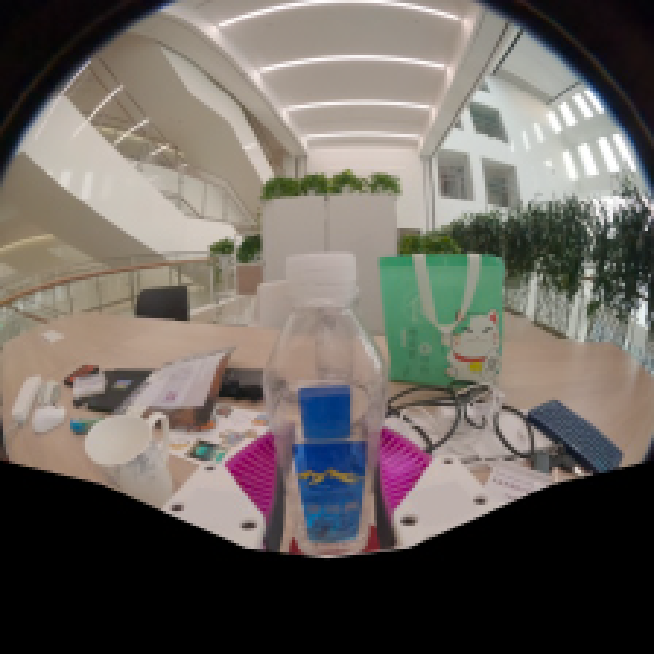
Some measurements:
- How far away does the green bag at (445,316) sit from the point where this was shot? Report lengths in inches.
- Estimated at 17.0 inches.
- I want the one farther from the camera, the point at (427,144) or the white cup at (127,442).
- I'd go with the point at (427,144).
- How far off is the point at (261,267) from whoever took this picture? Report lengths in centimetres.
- Approximately 303.3 centimetres.
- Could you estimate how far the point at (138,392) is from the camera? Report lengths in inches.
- Around 15.5 inches.
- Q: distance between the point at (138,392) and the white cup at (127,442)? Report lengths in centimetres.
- Approximately 26.4 centimetres.
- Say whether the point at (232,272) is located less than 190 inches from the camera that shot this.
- yes
